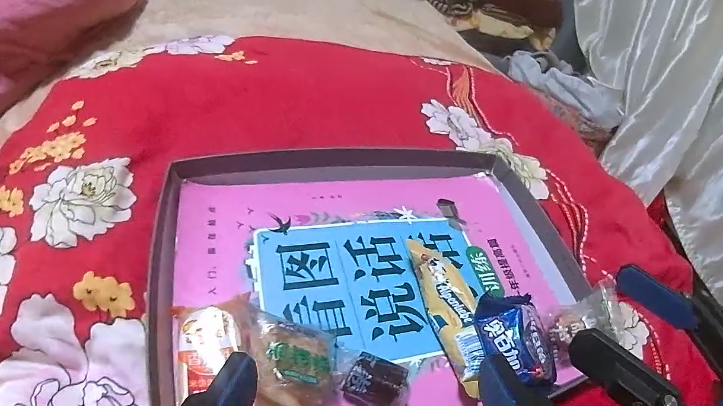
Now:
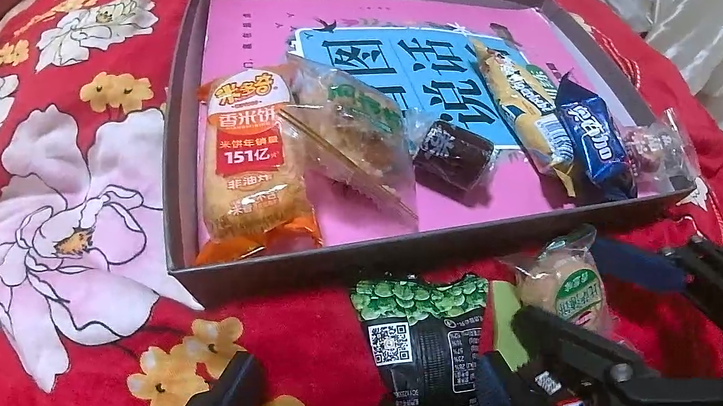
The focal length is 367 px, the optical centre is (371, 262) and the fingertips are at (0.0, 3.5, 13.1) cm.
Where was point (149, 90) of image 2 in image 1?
[131, 299]
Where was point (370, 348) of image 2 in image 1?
out of view
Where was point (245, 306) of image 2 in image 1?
out of view
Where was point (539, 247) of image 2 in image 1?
out of view
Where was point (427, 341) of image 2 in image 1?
out of view
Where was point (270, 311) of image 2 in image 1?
out of view
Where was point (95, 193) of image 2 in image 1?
[93, 377]
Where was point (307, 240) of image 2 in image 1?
out of view
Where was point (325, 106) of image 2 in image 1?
[265, 363]
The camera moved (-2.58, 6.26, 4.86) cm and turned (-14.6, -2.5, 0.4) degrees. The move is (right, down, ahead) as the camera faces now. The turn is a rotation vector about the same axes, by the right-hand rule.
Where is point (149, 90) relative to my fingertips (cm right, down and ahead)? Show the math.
In image 1: (131, 299)
Lens distortion: too large to triangulate
Estimated depth ≈ 15.0 cm
Right of the camera ≈ -11.5 cm
Down from the camera ≈ -8.9 cm
From the fingertips = (right, down, depth) - fingertips = (-11.5, -8.9, 15.0) - (0.0, 3.5, 13.1) = (-11.5, -12.4, 1.9) cm
Would closing now pinch that exact spot? no
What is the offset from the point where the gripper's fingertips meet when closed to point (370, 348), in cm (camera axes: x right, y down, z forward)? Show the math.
In image 1: out of view, so can't triangulate
Estimated depth ≈ 12.3 cm
Right of the camera = (x - centre x) × depth / focal length = (370 - 371) × 12.3 / 367 = 0.0 cm
Down from the camera = (y - centre y) × depth / focal length = (348 - 262) × 12.3 / 367 = 2.9 cm
From the fingertips = (right, down, depth) - fingertips = (0.0, 2.9, 12.3) - (0.0, 3.5, 13.1) = (0.0, -0.6, -0.8) cm
Would closing now pinch that exact spot? yes
